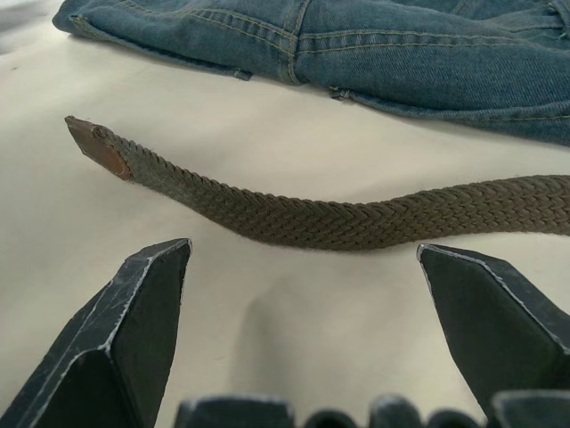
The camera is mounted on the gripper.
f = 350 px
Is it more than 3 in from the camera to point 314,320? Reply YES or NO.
YES
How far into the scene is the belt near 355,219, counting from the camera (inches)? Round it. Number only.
5
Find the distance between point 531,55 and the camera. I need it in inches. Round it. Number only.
7
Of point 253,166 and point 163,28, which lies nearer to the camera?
point 253,166
